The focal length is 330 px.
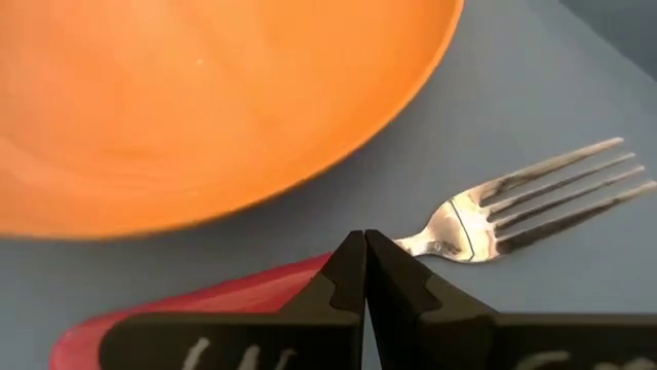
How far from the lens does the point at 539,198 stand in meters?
0.115

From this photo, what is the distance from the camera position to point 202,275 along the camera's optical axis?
0.105 m

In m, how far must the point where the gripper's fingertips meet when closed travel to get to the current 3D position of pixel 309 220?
0.019

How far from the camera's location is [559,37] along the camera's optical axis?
0.136m

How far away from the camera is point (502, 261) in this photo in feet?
0.352

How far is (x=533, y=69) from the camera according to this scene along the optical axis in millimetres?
131

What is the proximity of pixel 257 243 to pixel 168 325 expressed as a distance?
2.93 inches

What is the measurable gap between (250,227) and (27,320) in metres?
0.071

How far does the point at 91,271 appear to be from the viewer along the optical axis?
4.12 inches

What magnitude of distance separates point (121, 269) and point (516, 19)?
17.8 centimetres

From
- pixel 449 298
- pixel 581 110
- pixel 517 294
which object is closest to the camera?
pixel 449 298

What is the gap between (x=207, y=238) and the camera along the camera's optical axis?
109mm

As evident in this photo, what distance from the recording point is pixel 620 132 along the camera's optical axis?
4.82 inches

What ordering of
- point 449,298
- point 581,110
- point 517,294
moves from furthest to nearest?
point 581,110 > point 517,294 > point 449,298

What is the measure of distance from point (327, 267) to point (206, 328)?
0.044m

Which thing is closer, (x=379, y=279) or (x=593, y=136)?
(x=379, y=279)

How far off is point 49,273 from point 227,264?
0.056 meters

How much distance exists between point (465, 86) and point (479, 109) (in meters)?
0.011

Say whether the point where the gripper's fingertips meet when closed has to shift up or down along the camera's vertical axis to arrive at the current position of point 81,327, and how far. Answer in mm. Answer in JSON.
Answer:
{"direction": "down", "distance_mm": 23}

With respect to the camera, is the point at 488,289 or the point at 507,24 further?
the point at 507,24

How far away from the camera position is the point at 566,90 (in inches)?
5.02

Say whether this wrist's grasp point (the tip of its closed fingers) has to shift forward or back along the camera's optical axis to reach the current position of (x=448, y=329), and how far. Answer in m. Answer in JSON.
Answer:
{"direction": "back", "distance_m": 0.063}

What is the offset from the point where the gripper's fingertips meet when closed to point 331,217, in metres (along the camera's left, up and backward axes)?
(0.010, 0.008, -0.003)

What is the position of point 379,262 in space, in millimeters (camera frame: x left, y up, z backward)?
(-12, -19, -82)

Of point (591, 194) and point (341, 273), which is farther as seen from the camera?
point (591, 194)

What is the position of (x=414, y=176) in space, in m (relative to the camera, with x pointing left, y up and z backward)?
(-0.029, 0.004, -0.116)

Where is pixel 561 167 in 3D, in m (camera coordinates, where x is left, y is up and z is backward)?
(-0.083, 0.007, -0.118)
